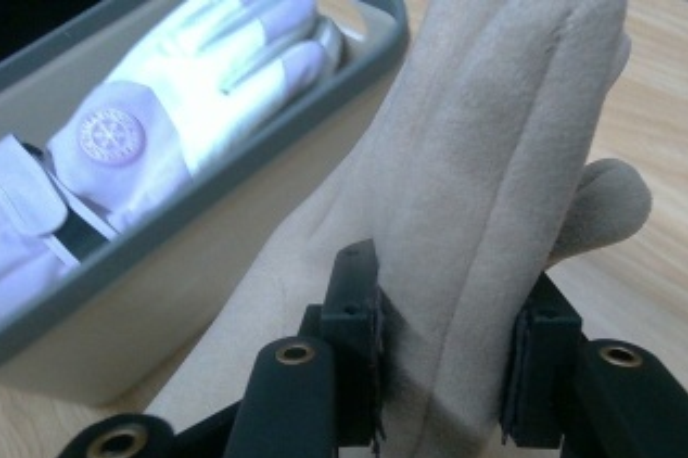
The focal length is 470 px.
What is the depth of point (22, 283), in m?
0.22
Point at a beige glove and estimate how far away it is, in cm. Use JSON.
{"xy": [463, 183], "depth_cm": 7.6}
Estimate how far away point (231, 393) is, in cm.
10.9
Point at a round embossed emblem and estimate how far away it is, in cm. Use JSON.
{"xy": [111, 137], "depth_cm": 23.5}
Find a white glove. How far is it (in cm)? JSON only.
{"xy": [233, 55], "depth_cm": 24.7}
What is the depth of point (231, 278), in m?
0.24
